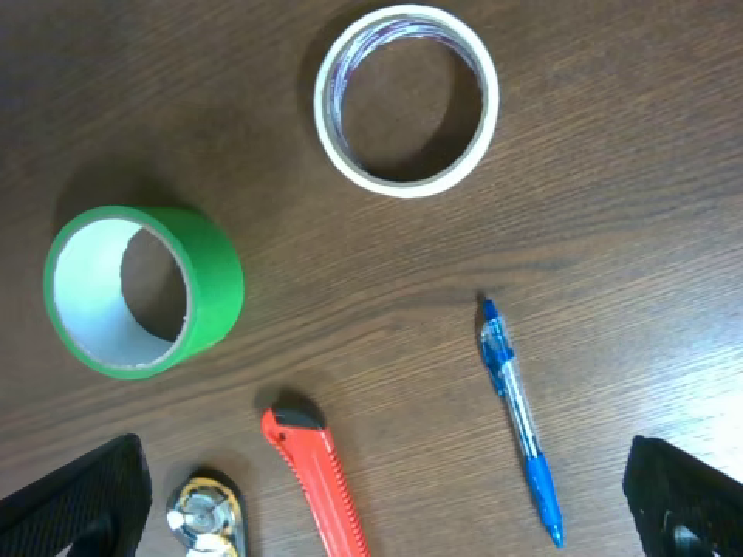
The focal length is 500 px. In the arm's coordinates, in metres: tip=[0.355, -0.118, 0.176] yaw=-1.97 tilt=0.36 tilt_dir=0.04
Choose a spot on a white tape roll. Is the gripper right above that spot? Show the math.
White tape roll: pixel (398, 22)
Going straight down, the gripper lands at: (446, 305)
Error right in the image: about -0.023 m
Error up in the image: about 0.142 m
Image right, in the arm's axes = (cos(yaw), sin(yaw)) = (cos(-1.97), sin(-1.97)) = (-0.389, -0.921)
Image up, in the arm's axes = (-sin(yaw), cos(yaw)) = (0.921, -0.389)
Move = error right * image right + error up * image up = -0.023 * (-0.389, -0.921) + 0.142 * (0.921, -0.389) = (0.140, -0.034) m
Target = tip + move = (0.355, -0.118) + (0.140, -0.034) = (0.495, -0.152) m
Distance to move = sqrt(0.140^2 + (-0.034)^2) = 0.144 m
Lined up (within 0.02 m)? 0.144 >= 0.02, so no
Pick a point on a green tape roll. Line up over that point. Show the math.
Green tape roll: pixel (102, 333)
Going straight down, the gripper lands at: (446, 305)
Error right in the image: about -0.189 m
Error up in the image: about -0.017 m
Image right, in the arm's axes = (cos(yaw), sin(yaw)) = (cos(-1.97), sin(-1.97)) = (-0.389, -0.921)
Image up, in the arm's axes = (-sin(yaw), cos(yaw)) = (0.921, -0.389)
Move = error right * image right + error up * image up = -0.189 * (-0.389, -0.921) + (-0.017) * (0.921, -0.389) = (0.058, 0.181) m
Target = tip + move = (0.355, -0.118) + (0.058, 0.181) = (0.413, 0.063) m
Distance to move = sqrt(0.058^2 + 0.181^2) = 0.190 m
Lined up before the move (within 0.02 m)? 0.190 >= 0.02, so no
